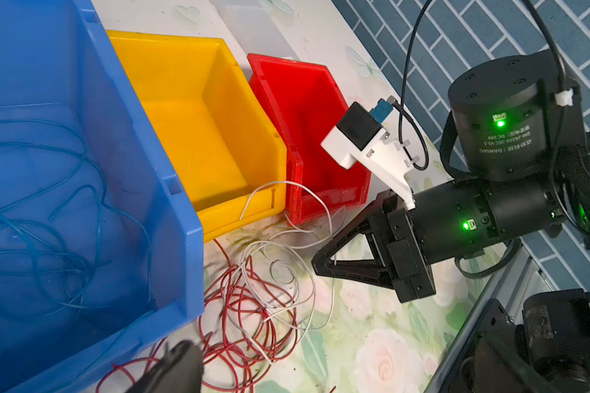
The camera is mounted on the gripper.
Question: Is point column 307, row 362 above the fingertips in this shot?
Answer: No.

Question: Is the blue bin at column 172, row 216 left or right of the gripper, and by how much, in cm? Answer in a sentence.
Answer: I need to move sideways to line up with the blue bin at column 172, row 216, and the move is 9.7 centimetres to the left.

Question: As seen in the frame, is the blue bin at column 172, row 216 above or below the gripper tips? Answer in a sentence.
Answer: The blue bin at column 172, row 216 appears above the gripper tips in the frame.

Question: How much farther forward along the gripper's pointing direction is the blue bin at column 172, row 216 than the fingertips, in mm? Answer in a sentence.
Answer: In the pointing direction, the distance still to close between the jaws and the blue bin at column 172, row 216 is 90 millimetres.

